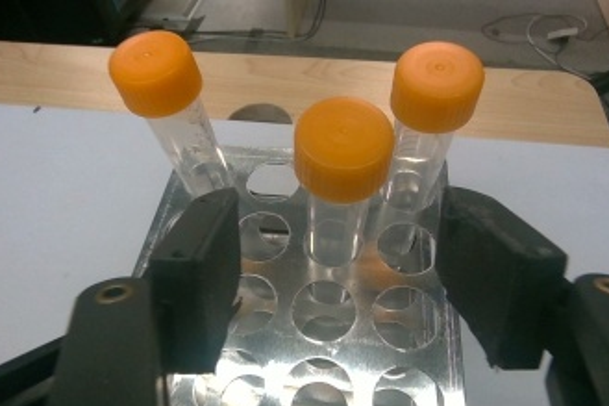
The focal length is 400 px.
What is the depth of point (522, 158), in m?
0.244
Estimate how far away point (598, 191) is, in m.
0.229
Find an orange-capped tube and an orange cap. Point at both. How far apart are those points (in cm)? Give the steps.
Orange-capped tube: pixel (439, 73), depth ≈ 9.3 cm
Orange cap: pixel (154, 69), depth ≈ 9.5 cm
Offset in the image plane ≈ 6.7 cm
Depth offset = 9.5 - 9.3 = 0.2 cm
Distance = √(offset in the image plane² + depth offset²) = √(6.7² + 0.2²) = 6.7 cm
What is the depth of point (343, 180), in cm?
8.0
